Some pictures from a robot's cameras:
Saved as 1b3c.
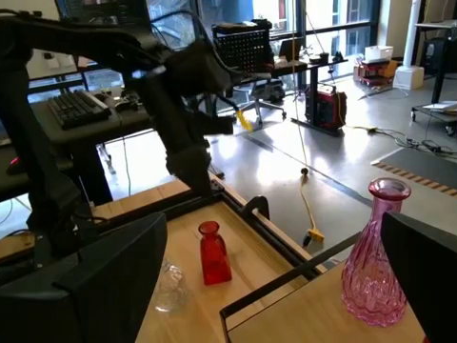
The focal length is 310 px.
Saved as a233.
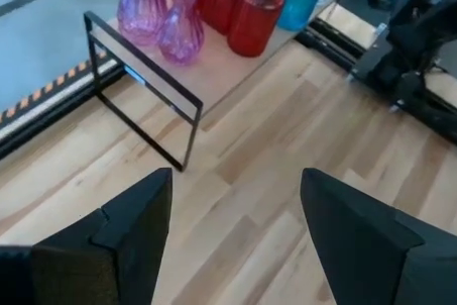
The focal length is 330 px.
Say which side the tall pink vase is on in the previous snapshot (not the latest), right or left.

right

